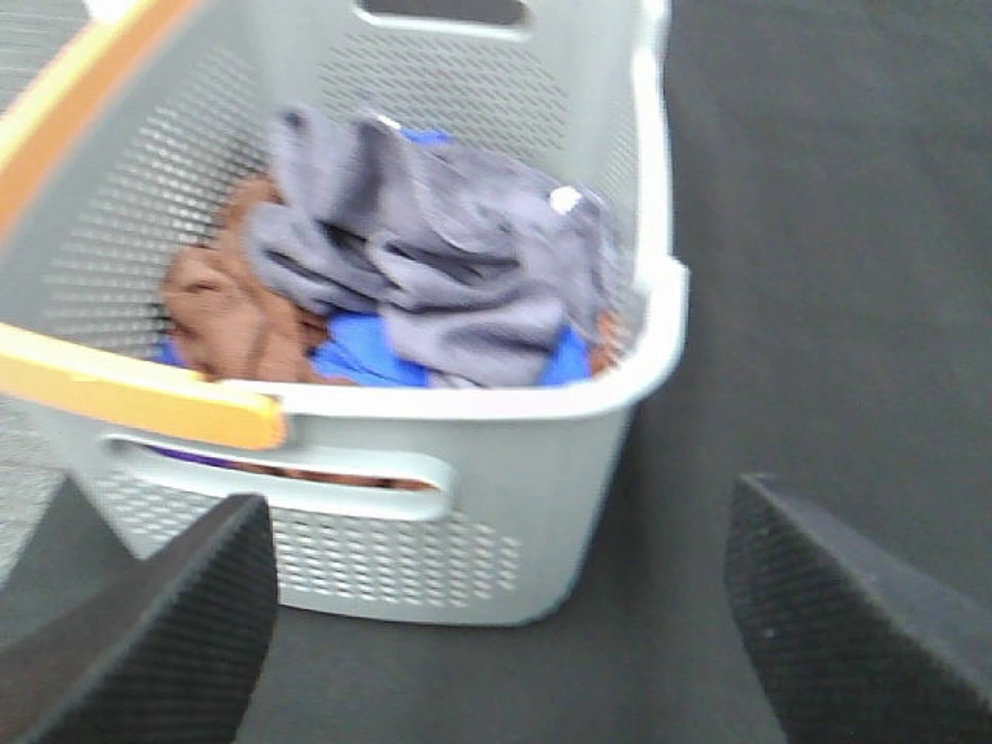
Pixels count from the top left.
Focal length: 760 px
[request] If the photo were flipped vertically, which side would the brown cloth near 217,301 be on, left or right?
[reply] Left.
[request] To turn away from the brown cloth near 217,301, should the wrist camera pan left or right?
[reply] Right.
